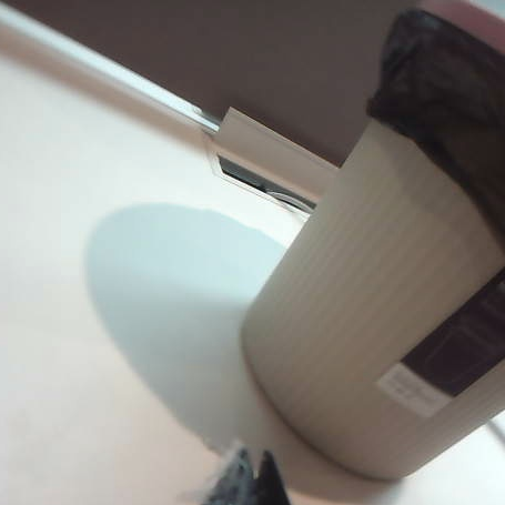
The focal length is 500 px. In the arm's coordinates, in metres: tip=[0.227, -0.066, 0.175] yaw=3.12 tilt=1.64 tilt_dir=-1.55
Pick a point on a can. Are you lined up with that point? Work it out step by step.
Can: pixel (381, 332)
Going straight down, the gripper lands: below the picture
Error right in the picture ≈ 0.091 m
Error up in the picture ≈ 0.182 m
Picture right, in the arm's axes = (cos(yaw), sin(yaw)) = (cos(3.12), sin(3.12)) = (-1.000, 0.022)
Picture up, in the arm's axes = (-sin(yaw), cos(yaw)) = (-0.022, -1.000)
Move = error right × picture right + error up × picture up = 0.091 × (-1.000, 0.022) + 0.182 × (-0.022, -1.000) = (-0.095, -0.180) m
Goal = tip + move = (0.227, -0.066) + (-0.095, -0.180) = (0.132, -0.246) m
Distance to move = √((-0.095)² + (-0.180)²) = 0.204 m
Lined up (within 0.02 m)? 0.204 ≥ 0.02, so no
